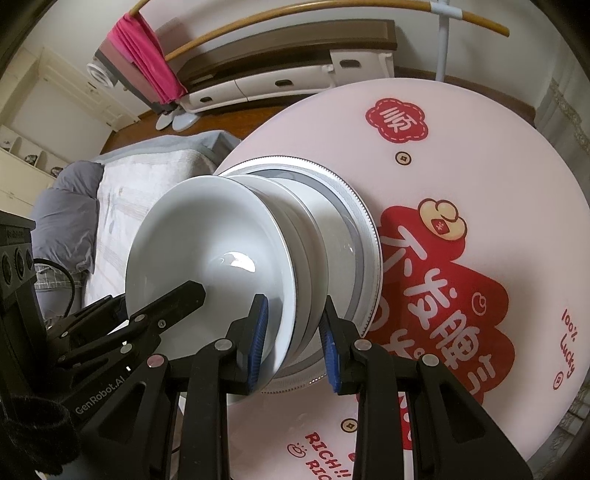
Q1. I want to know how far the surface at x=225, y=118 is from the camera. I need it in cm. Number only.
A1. 125.5

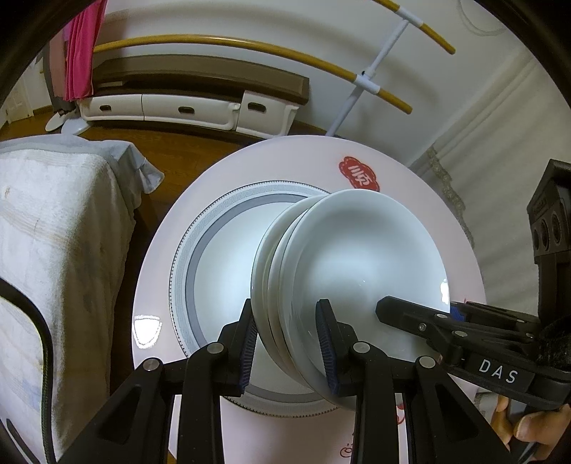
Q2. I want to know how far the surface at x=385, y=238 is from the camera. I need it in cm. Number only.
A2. 13.4

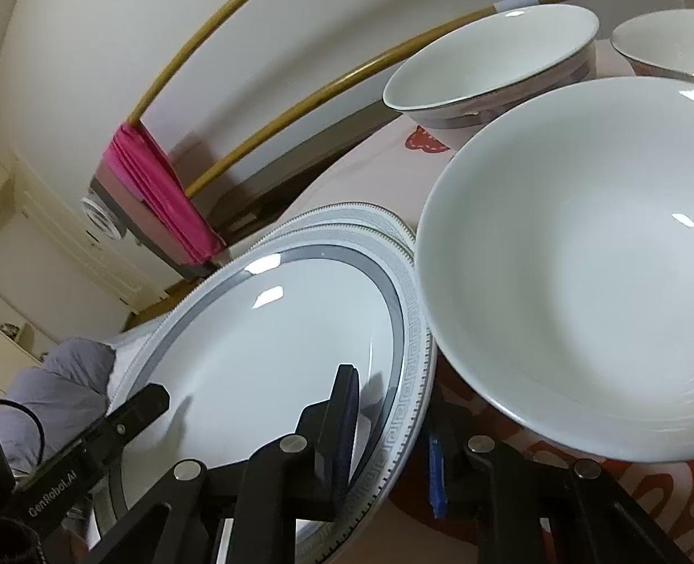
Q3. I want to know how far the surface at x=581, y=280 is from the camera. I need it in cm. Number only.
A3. 8.9

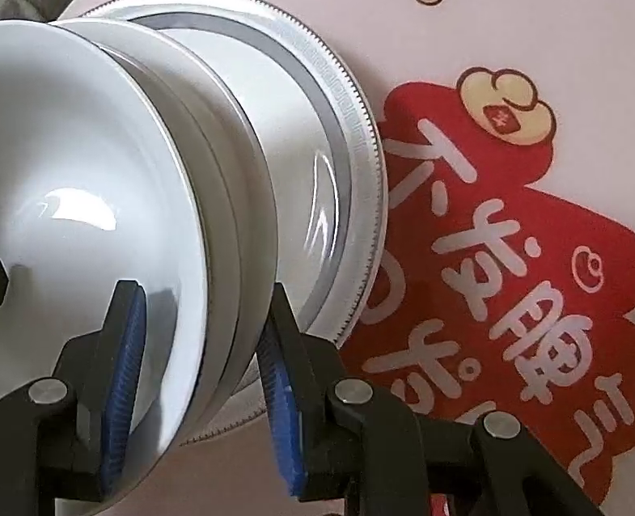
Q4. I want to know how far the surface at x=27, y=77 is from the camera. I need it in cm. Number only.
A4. 9.4

